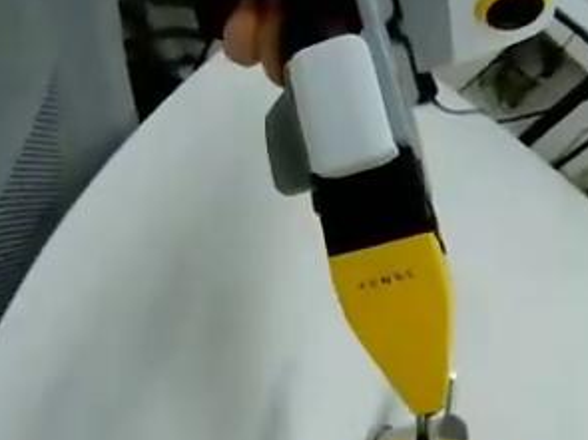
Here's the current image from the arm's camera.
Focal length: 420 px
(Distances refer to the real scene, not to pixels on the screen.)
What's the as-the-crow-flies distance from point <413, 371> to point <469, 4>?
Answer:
11.8 cm
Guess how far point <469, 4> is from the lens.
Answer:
12.2 cm
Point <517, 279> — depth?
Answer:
34.1 cm
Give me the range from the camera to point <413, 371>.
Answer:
9.5 cm
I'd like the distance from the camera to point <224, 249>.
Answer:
25.2 cm
